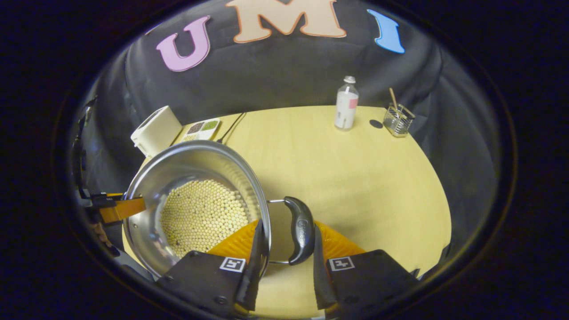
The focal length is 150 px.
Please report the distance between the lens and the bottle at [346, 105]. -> roughly 348 millimeters
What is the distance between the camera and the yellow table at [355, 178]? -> roughly 320 millimeters
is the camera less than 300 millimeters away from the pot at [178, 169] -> yes
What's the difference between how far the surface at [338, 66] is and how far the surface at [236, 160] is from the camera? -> roughly 211 millimeters
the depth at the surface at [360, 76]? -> roughly 399 millimeters
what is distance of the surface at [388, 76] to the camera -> roughly 364 millimeters
